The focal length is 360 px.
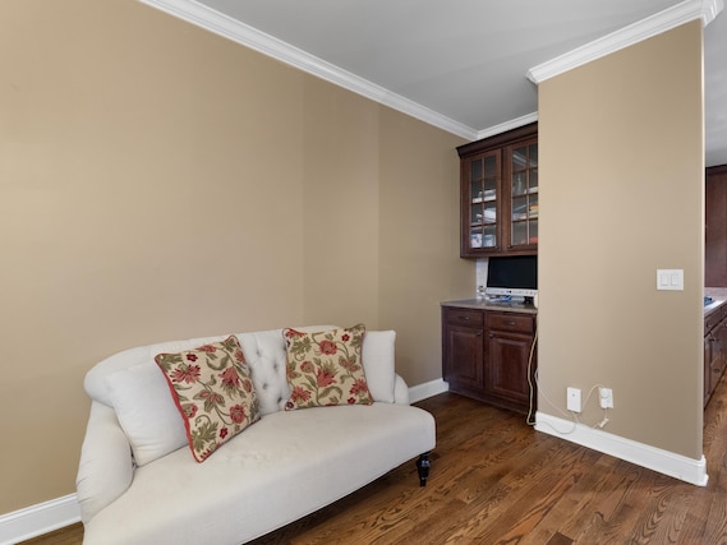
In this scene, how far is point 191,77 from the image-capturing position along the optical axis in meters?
2.13

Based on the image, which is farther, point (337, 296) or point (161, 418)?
point (337, 296)

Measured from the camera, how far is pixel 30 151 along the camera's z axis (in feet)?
5.64

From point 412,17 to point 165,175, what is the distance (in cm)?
167

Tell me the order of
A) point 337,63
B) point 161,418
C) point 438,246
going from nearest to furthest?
point 161,418
point 337,63
point 438,246

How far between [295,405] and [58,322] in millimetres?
1201

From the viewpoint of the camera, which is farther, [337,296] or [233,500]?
[337,296]

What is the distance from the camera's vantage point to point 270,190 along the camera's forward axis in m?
2.43

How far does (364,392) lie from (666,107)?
2402 mm

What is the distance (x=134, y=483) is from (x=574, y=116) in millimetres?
3133

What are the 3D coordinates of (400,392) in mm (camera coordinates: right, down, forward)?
(226, 717, 2164)

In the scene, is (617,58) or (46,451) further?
(617,58)

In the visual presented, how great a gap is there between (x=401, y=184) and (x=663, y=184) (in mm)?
1832

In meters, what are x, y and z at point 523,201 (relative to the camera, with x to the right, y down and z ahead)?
(1.40, -0.62, 3.11)

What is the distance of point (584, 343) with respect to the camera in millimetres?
2401

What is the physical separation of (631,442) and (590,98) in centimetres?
222

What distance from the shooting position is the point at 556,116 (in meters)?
2.54

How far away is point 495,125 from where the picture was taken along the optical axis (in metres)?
3.62

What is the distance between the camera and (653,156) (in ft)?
6.86

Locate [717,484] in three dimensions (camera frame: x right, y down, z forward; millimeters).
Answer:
(1936, 1158, 1905)

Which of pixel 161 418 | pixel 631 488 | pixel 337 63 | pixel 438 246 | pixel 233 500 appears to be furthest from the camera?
pixel 438 246

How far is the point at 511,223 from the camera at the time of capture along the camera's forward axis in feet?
10.4

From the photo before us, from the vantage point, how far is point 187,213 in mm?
2119
